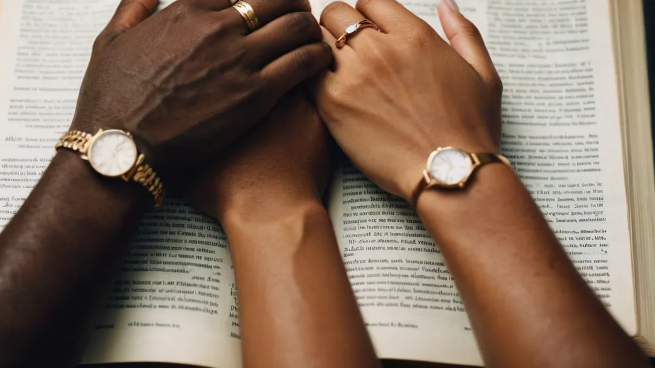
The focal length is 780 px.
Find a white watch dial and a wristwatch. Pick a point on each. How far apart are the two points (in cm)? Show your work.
White watch dial: at (112, 152), depth: about 45.9 cm
Wristwatch: at (114, 157), depth: about 45.8 cm
Offset in the image plane: about 0.3 cm
Depth offset = 45.9 - 45.8 = 0.1 cm
Straight-line distance = sqrt(offset in the image plane^2 + depth offset^2) = sqrt(0.3^2 + 0.1^2) = 0.3 cm
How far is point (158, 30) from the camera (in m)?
0.496
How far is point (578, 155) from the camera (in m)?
0.537
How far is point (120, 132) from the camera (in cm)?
46.5
